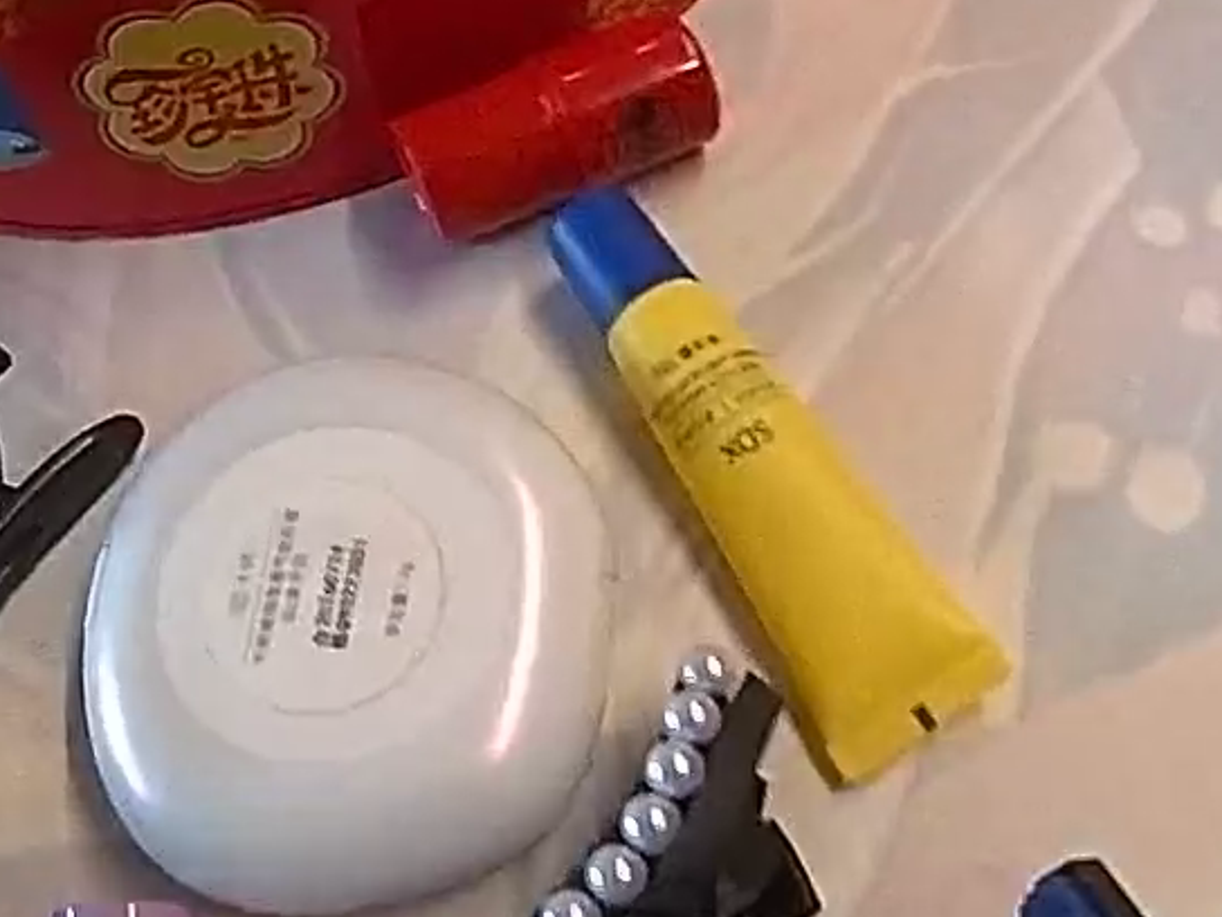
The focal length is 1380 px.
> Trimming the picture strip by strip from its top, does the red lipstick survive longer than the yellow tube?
No
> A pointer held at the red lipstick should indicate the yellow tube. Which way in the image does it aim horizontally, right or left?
Right
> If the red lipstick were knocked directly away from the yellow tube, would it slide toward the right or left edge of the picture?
Left
